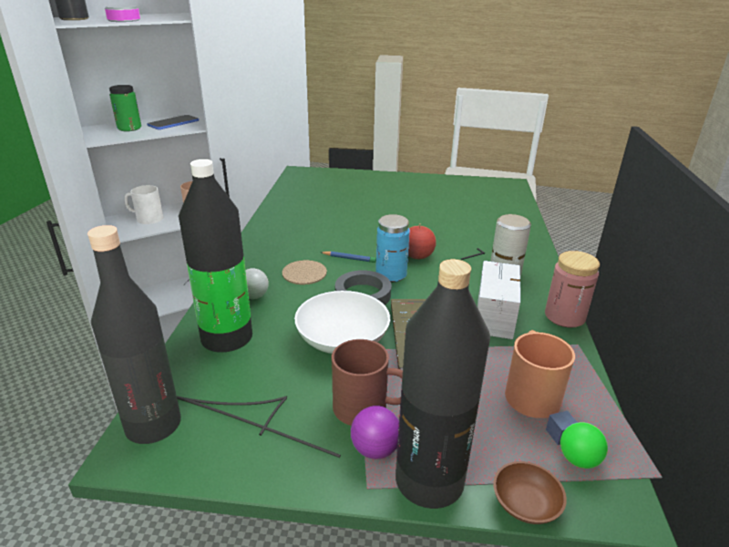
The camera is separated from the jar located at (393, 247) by 103.5 cm.
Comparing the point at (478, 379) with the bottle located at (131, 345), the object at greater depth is the bottle located at (131, 345).
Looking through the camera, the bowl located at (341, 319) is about 95.8 cm away.
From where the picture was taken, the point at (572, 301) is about 92.7 cm away.
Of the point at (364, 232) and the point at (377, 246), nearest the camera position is the point at (377, 246).
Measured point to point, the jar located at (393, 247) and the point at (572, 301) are 33.9 cm apart.
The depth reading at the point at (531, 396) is 75.4 cm.
